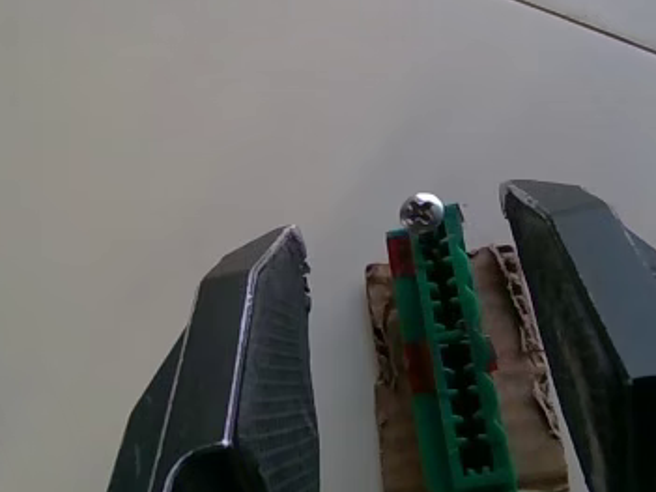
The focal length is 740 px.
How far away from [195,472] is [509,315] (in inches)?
2.66

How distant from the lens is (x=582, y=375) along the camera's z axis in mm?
73

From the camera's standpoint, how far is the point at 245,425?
0.07 m

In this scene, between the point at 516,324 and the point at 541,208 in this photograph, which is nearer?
the point at 541,208

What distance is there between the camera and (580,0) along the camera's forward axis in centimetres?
14.0

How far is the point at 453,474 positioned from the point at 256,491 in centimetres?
4.3

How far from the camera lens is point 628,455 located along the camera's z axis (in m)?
0.07

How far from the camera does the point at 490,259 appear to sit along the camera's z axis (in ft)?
0.40

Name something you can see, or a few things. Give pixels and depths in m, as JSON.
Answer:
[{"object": "tiny screw", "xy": [425, 212], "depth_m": 0.112}]

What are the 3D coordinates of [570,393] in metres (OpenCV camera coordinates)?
(0.026, 0.016, 0.080)

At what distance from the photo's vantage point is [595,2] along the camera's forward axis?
0.14m

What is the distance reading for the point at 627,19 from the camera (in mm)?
136

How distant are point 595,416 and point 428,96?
0.08 metres

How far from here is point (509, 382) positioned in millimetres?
110

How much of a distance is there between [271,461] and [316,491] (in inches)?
1.14

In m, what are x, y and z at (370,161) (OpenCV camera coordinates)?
(0.008, -0.016, 0.137)

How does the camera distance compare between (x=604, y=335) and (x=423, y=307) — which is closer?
(x=604, y=335)
